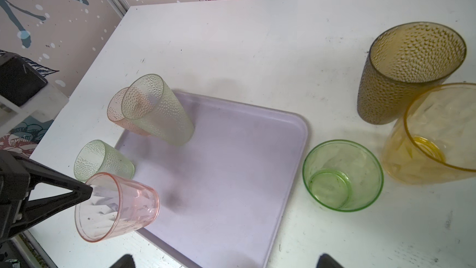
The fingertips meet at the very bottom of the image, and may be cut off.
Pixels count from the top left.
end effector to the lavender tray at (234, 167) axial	213mm.
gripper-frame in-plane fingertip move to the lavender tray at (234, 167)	Right 18mm, then down 68mm.
